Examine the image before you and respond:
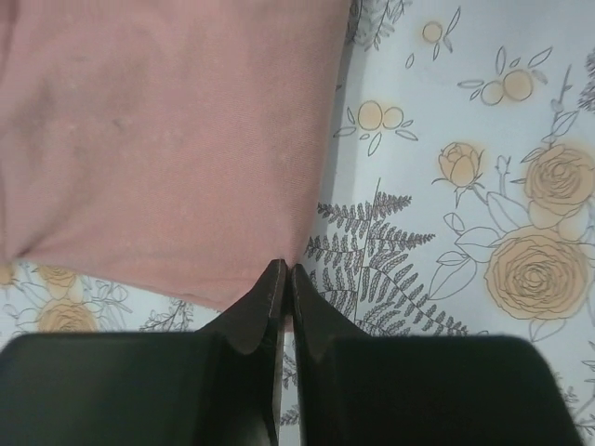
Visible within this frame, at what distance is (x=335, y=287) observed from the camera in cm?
17.0

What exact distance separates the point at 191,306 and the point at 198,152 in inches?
3.03

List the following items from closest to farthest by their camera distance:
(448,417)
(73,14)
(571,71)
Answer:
(448,417), (571,71), (73,14)

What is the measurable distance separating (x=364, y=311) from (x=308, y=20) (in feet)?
0.423

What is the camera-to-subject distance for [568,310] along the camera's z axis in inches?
5.96

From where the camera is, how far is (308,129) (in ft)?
0.512

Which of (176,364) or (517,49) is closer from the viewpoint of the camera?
(176,364)

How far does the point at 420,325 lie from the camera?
0.538ft

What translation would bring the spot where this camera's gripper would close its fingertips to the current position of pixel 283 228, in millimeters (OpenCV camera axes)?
(-2, -17, 14)

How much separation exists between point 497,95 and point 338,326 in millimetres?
129

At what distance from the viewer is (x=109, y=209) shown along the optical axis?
0.179 meters

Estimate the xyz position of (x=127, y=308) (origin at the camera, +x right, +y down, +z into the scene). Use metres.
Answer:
(-0.086, 0.044, 0.193)

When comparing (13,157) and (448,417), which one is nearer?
(448,417)

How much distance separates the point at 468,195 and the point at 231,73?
0.116 metres

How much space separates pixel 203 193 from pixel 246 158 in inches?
1.05

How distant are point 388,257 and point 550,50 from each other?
10.7 cm

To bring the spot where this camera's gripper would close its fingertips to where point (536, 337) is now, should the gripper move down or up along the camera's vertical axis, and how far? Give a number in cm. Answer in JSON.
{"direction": "down", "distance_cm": 3.0}

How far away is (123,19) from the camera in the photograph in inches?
6.52

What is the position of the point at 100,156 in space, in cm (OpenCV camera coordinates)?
(-9.2, -3.4, 17.6)

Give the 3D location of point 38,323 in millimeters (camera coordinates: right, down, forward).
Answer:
(-143, 56, 205)

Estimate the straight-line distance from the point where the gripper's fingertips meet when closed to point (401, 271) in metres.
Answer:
0.053

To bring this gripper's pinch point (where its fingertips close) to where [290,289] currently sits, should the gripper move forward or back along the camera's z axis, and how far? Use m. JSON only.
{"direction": "back", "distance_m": 0.031}

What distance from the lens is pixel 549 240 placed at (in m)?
0.151

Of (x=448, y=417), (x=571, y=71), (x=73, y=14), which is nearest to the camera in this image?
(x=448, y=417)

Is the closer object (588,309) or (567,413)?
(567,413)

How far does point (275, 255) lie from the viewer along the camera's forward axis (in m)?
0.166

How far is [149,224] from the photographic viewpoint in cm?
17.7
